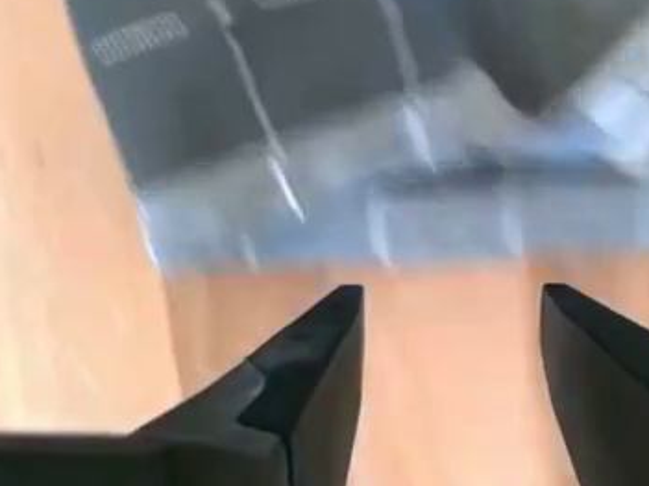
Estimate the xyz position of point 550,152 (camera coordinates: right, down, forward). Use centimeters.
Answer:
(5.4, -2.2, 13.7)

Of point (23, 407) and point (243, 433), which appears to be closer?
point (243, 433)

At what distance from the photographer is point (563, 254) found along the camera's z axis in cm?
14.7

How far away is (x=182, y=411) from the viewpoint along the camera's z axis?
6.6cm

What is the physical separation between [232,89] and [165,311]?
62 millimetres

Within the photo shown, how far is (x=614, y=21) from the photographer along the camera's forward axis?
0.431ft

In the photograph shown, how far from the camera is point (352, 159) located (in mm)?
142

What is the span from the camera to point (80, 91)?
156mm

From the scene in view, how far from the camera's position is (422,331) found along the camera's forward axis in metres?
0.16

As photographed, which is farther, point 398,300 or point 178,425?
point 398,300

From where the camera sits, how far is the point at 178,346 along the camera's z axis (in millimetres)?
167

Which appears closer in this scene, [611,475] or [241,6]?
[611,475]

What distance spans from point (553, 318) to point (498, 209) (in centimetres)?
5.2

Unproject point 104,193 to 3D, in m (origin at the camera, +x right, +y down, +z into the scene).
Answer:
(-0.055, -0.013, 0.161)

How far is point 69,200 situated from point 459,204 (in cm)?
10.0

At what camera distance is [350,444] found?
0.307 ft

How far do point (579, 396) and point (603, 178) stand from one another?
0.232 feet

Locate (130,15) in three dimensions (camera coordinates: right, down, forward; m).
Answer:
(-0.044, -0.052, 0.142)

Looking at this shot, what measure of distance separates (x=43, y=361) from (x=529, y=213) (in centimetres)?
13.5

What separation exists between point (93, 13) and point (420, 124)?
0.08 meters

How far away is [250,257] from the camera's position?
0.15 metres
